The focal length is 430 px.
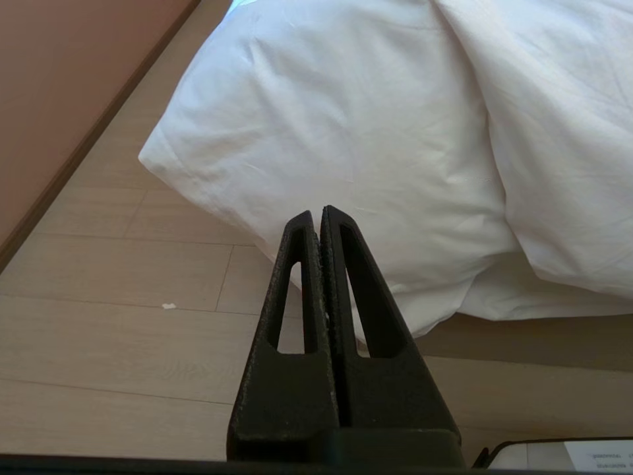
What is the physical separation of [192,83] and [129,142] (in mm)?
1007

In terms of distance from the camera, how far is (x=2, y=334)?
869 millimetres

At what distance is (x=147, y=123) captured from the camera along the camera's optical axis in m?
1.381

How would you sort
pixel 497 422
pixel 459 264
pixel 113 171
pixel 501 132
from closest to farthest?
pixel 501 132
pixel 459 264
pixel 497 422
pixel 113 171

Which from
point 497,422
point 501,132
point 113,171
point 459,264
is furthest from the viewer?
point 113,171

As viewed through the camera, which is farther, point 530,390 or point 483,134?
point 530,390

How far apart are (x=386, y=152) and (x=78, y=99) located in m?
1.255

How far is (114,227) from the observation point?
1072mm

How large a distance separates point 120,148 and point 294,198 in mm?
1082

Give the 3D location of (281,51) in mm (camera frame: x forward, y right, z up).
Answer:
(382, -32, 165)

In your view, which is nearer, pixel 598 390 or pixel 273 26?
pixel 273 26

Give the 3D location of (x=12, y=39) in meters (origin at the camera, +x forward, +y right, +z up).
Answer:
(1.006, -0.754, 0.492)

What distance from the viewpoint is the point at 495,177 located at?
0.372 meters

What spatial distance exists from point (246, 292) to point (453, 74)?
697mm

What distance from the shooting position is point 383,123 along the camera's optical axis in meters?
0.359

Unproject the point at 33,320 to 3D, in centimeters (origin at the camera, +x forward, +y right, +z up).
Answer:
(89.3, -62.2, -18.4)

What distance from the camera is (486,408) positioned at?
751 mm

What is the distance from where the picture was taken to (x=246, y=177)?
1.417 ft

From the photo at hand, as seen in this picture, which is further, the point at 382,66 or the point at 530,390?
the point at 530,390

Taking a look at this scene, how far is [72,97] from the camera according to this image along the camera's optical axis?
48.98 inches

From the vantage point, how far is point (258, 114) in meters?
0.403

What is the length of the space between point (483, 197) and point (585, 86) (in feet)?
0.348

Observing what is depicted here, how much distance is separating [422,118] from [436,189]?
61 millimetres
